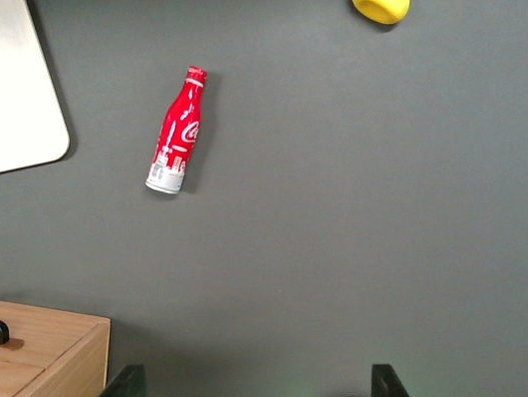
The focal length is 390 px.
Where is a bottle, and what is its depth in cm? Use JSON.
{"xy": [175, 144], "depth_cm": 56.7}
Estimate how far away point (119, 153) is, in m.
0.61
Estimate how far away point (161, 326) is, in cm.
66.9
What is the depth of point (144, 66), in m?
0.58
